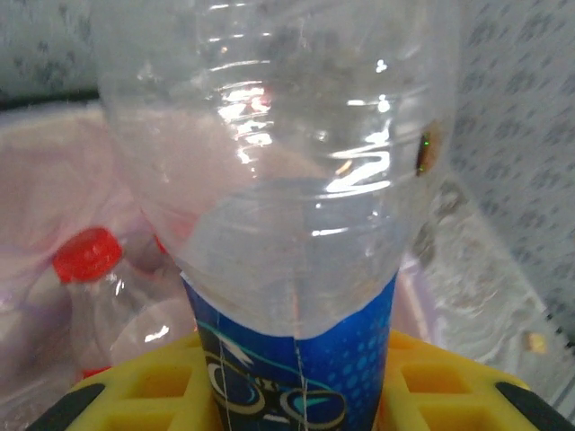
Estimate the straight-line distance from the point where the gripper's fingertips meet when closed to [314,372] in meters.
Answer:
0.060

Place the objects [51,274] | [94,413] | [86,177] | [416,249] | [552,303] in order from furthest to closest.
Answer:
1. [552,303]
2. [416,249]
3. [51,274]
4. [86,177]
5. [94,413]

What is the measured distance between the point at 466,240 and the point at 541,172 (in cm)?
18.8

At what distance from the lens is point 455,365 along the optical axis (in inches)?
2.70

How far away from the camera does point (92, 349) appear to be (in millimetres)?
237

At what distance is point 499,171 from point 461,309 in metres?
0.311

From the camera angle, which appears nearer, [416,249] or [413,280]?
[413,280]

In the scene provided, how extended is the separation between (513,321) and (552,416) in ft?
2.222

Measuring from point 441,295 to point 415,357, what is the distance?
561mm

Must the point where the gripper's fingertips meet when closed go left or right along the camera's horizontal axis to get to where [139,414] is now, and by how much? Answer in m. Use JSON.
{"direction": "left", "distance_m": 0.027}

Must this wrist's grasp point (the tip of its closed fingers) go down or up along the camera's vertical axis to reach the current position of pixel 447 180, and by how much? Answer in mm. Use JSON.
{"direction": "up", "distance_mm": 106}

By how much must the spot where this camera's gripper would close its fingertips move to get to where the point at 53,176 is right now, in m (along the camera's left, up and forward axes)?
(0.116, 0.054, 0.076)

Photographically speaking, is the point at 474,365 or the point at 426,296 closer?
the point at 474,365

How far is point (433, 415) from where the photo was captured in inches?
2.25

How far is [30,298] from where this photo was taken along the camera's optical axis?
0.239 metres

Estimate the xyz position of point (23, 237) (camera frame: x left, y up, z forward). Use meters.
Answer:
(0.146, -0.012, 0.190)

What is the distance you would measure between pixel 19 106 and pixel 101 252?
34.7 cm

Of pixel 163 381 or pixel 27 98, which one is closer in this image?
pixel 163 381

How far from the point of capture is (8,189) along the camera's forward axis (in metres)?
0.155

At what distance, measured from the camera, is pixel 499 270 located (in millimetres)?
648

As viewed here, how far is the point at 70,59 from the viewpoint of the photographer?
0.442m

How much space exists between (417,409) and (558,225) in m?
0.769

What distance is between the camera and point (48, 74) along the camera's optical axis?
0.445 m

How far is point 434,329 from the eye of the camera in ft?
0.622

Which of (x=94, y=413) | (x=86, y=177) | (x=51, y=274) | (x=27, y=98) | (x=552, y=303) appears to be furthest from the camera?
(x=552, y=303)

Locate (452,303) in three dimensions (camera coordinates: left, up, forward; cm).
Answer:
(-26.6, -14.4, 58.0)

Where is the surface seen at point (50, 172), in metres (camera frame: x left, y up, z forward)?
(0.114, 0.020, 0.165)
